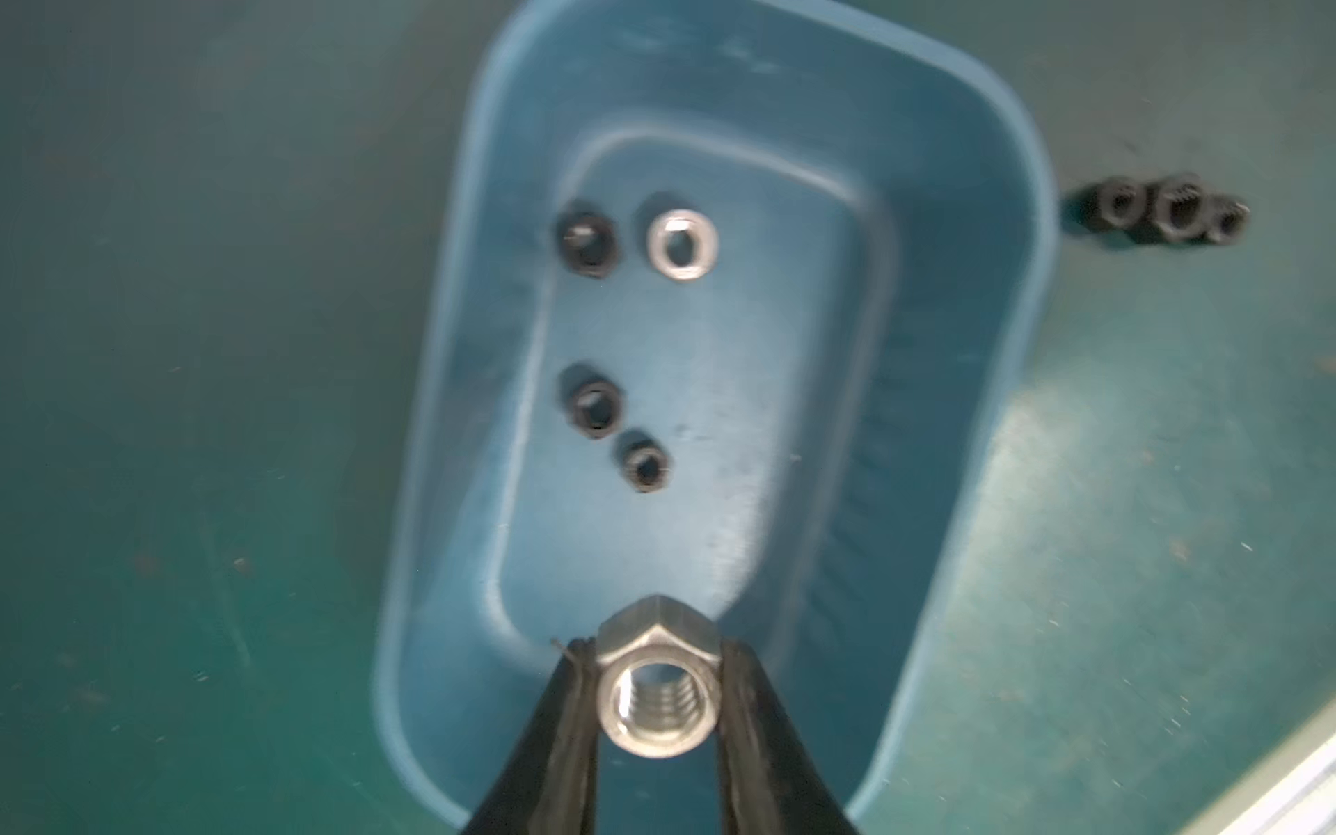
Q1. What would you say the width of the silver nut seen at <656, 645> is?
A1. 21 millimeters

